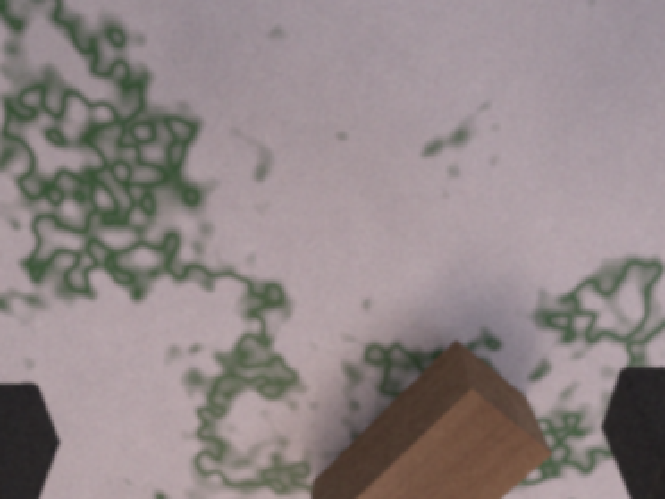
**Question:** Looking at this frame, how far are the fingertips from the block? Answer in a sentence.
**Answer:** Distance from the claw tips to the block is estimated at 5.4 centimetres.

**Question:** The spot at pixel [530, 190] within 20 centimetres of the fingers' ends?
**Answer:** Yes.

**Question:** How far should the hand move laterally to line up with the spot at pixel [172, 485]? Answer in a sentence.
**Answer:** The lateral offset of the spot at pixel [172, 485] from the gripper fingertips is 4.8 centimetres left.

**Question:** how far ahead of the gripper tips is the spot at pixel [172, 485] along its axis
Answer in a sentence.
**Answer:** For the fingertips to be even with the spot at pixel [172, 485], the arm must advance 4.0 centimetres.

